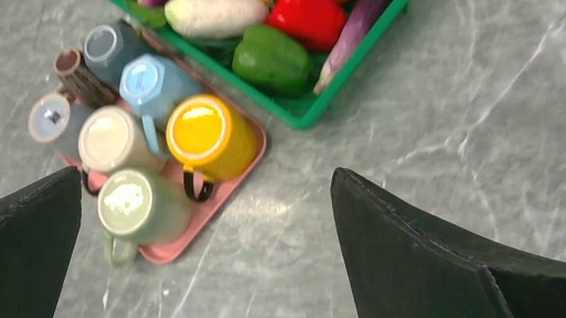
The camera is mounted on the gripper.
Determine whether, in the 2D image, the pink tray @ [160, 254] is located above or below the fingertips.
The pink tray @ [160, 254] appears below the fingertips in the 2D image.

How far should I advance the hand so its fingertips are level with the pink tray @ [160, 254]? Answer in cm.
The pink tray @ [160, 254]: 14.4 cm.

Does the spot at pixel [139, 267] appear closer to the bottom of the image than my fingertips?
Yes.

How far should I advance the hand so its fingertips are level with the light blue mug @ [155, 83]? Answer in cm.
The light blue mug @ [155, 83]: 26.9 cm.

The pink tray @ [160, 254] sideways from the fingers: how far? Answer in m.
0.073 m left, roughly.

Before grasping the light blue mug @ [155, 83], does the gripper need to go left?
Yes.

